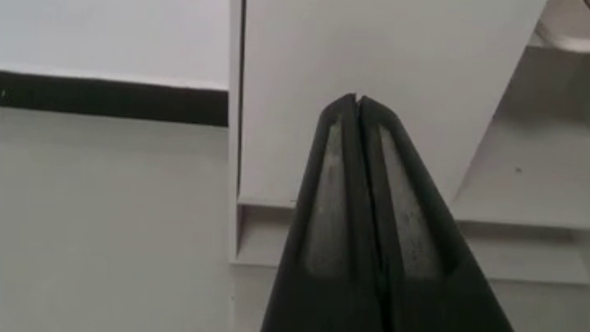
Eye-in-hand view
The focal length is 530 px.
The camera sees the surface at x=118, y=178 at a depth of 89.7 centimeters.
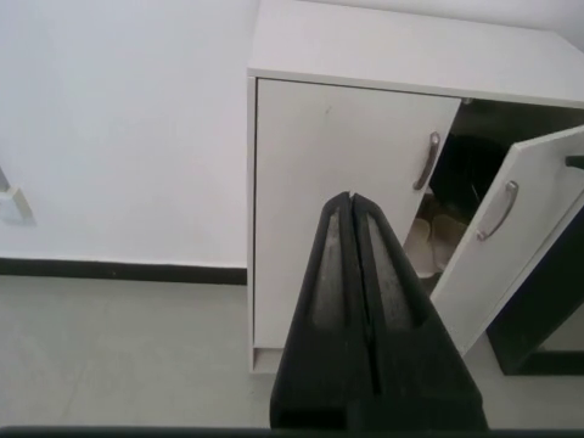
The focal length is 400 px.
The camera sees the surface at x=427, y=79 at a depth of 52.2 centimeters.
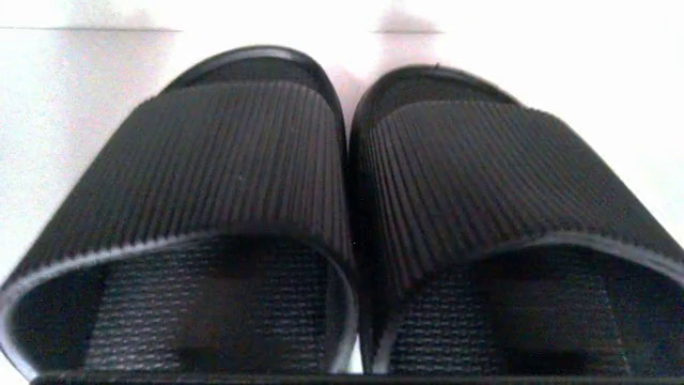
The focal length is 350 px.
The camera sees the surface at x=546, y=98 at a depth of 19.8 centimeters.
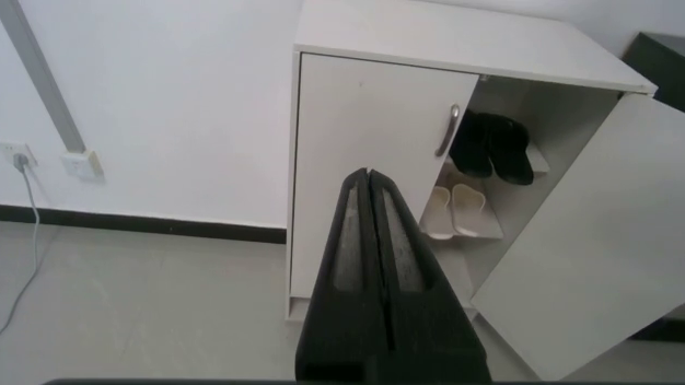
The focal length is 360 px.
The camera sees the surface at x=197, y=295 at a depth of 113.7 centimeters.
